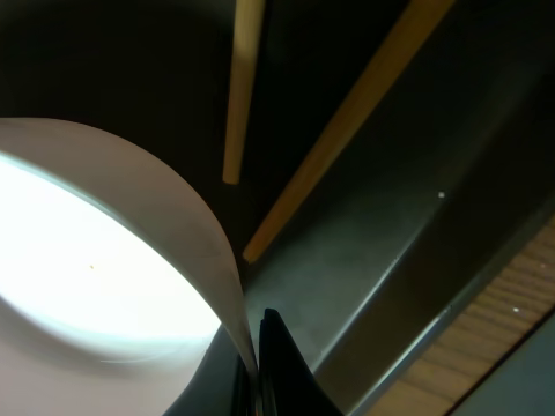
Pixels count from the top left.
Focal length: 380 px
<question>which one is more distant the surface at 508,51 or the surface at 466,291
Format: JSON</question>
<answer>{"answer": "surface at 466,291"}</answer>
<question>Checking: how far is the surface at 494,294 from my camera right now? [cm] Format: JSON</question>
<answer>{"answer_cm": 12.0}</answer>
<question>Is the camera more than 6 cm away from the surface at 224,151? Format: JSON</question>
<answer>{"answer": true}</answer>
<question>Compute the norm of the vector from the surface at 466,291 to the surface at 508,51. [cm] Format: JSON</question>
<answer>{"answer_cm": 6.8}</answer>
<question>I need the actual distance from the surface at 228,149 to the surface at 525,231, not the on-screen one. [cm] Format: JSON</question>
<answer>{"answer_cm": 8.4}</answer>
